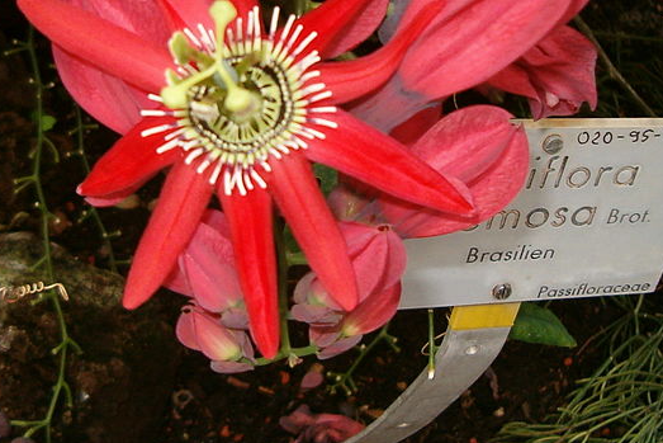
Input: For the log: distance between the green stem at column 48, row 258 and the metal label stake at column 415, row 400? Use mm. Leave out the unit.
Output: 135
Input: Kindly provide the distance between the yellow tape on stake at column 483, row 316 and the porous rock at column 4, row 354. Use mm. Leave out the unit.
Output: 167
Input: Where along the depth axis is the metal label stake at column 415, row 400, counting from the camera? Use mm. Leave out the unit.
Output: 450
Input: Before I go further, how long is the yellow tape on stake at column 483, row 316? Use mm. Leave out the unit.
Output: 21
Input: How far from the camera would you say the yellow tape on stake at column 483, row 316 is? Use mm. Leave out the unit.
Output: 432
